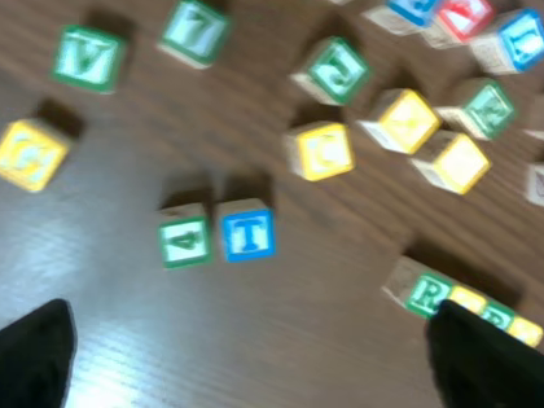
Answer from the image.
**Panning which way, right or left, would carry the B-sided cube at [402, 123] out of view before it ever reaches the centre?**
left

**If a robot asked for the rightmost of the yellow cube at [27, 156] and the yellow-edged wooden cube at [450, 161] picked the yellow cube at [27, 156], did it make a mistake?**
yes

**Does the left half of the photo contain less or more of the yellow-edged wooden cube at [450, 161] than the right half?**
less

**Numbering the items starting from the image's right edge, which gets number 1, the B-sided cube at [402, 123] or the yellow cube at [27, 156]?**
the B-sided cube

